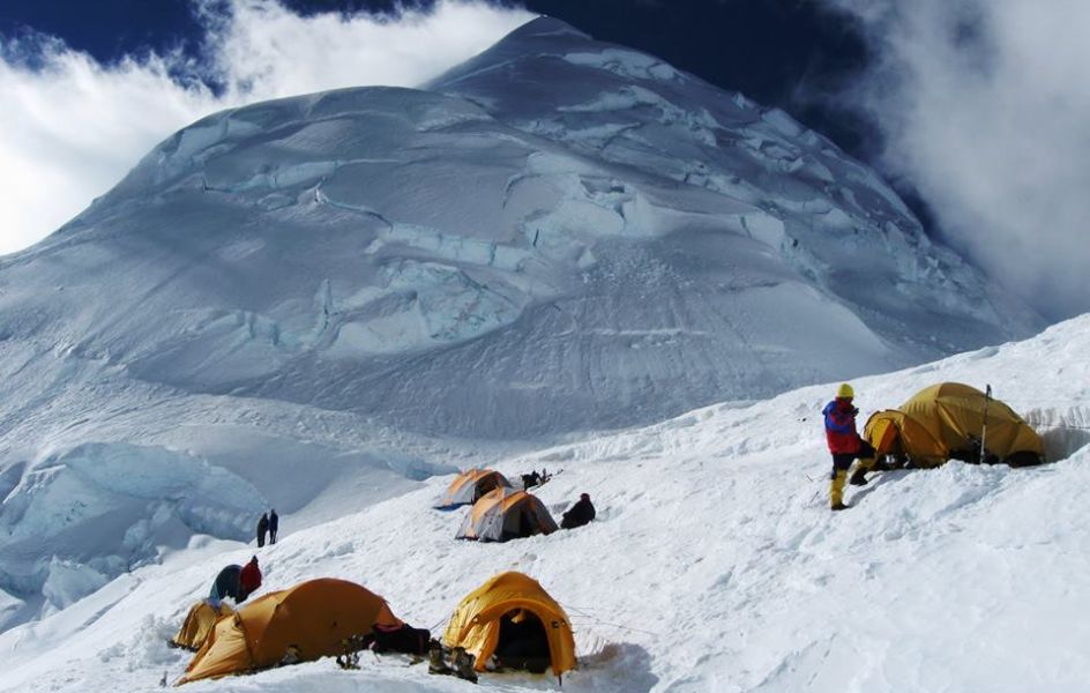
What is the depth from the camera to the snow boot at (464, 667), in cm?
928.1
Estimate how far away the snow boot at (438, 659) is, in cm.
928.1
